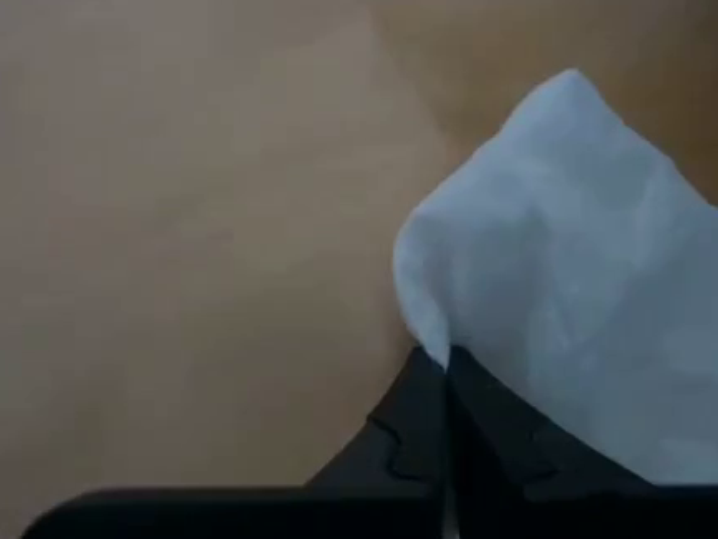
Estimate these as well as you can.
is the spot at pixel (x=556, y=42) further away than 10 in from cam
(Y/N) -> N
More than 2 in between the camera and the spot at pixel (x=556, y=233)? (Y/N) -> Y
If I drew a straight line from the spot at pixel (x=556, y=233) to the spot at pixel (x=489, y=344), how long would it be, in inches? -> 1.2
What is the distance between the spot at pixel (x=279, y=25) and the spot at pixel (x=556, y=42), measured point to point, in inches? -> 2.7
Say the depth of the spot at pixel (x=257, y=415). I need it in inches. -> 4.3
Report the depth value at the spot at pixel (x=246, y=428). I need it in inches. -> 4.2
Estimate how far the spot at pixel (x=367, y=174) lies from the spot at pixel (x=246, y=428) in the physical scene. I need it in inches. -> 2.3
Tell me how far into the scene the spot at pixel (x=489, y=344) sits, measured from the camera. I need it in inches. -> 4.5
